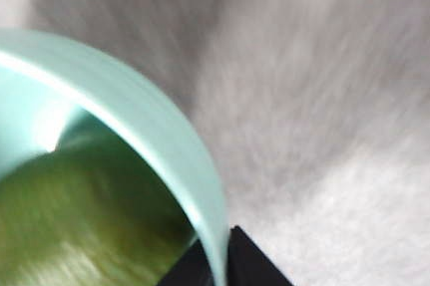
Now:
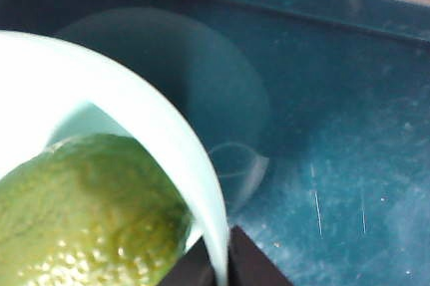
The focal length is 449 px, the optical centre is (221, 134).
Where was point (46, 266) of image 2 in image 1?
moved
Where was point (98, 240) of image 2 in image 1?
moved
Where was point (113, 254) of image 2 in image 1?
moved
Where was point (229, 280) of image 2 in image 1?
on the gripper
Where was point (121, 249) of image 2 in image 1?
moved
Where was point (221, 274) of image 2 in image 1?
moved
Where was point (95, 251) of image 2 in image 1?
moved
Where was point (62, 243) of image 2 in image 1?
moved
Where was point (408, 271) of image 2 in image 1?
out of view
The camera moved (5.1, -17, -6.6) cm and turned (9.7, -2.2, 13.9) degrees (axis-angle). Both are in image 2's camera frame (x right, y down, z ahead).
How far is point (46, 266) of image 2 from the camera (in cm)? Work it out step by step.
In image 1: it moved, so can't triangulate
Depth ≈ 11.6 cm
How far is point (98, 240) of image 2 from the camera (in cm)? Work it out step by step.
In image 1: it moved, so can't triangulate
Depth ≈ 11.6 cm
